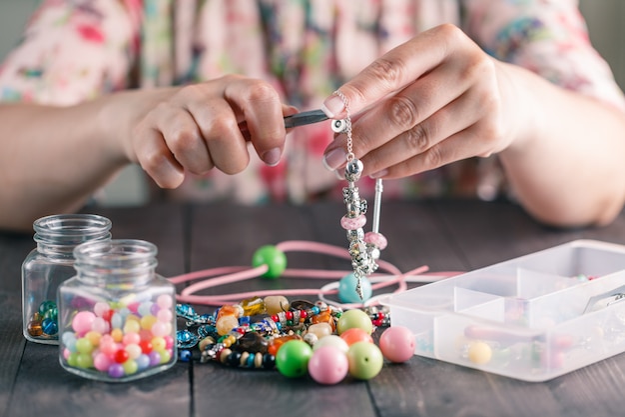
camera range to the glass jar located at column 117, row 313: 53.2cm
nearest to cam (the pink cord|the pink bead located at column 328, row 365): the pink bead
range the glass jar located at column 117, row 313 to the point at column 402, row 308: 12.2cm
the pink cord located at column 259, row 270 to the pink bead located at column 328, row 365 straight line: 16.1cm
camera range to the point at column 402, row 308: 57.0cm
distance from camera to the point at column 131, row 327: 53.2cm
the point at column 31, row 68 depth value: 81.1cm
